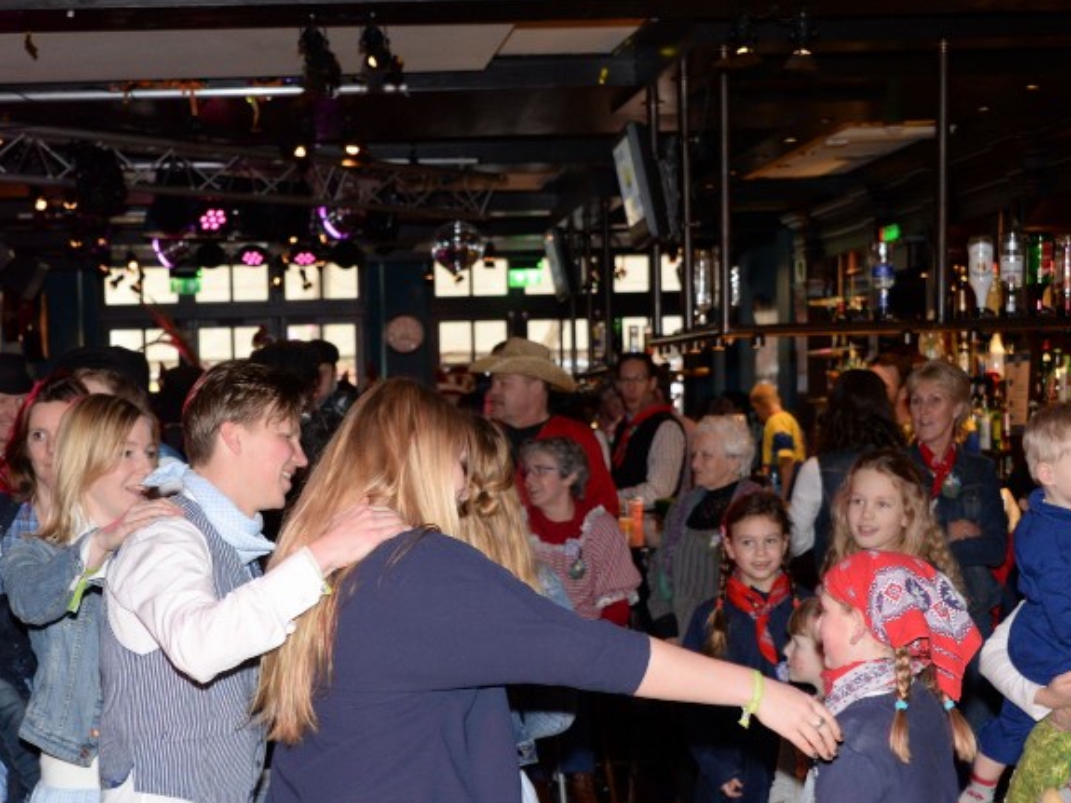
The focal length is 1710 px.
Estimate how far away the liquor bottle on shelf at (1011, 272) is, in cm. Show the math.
Opposite edges: (1011, 230), (1011, 314)
Actual size ≈ 32.1 cm
Apparent size = 314 − 230 = 84 px
Depth = focal length × actual size / apparent size = 1710 × 32.1 / 84 = 653.5 cm
